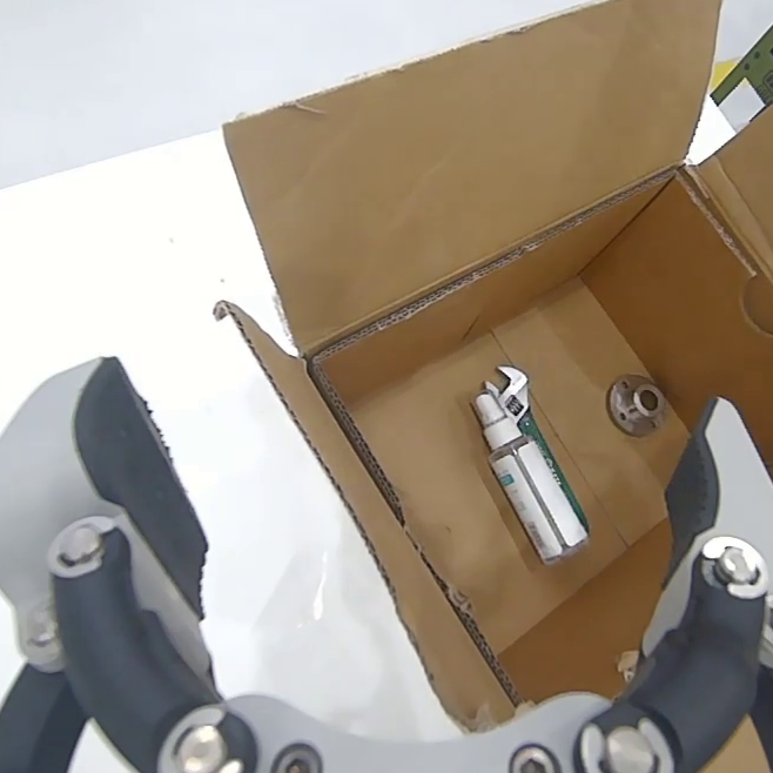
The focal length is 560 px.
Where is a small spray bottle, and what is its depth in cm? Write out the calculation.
Position in the image: (518, 463)
Edges: (478, 395), (569, 554)
Size in the image = sqrt((569 - 478)^2 + (554 - 395)^2) = 183 px
Actual size: about 13.9 cm
Distance = focal length * actual size / size in the image = 560 * 13.9 / 183 = 42.5 cm
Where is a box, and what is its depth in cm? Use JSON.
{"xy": [471, 209], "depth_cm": 30.1}
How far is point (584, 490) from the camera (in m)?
0.471
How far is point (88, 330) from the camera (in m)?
0.423
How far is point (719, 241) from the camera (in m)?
0.393
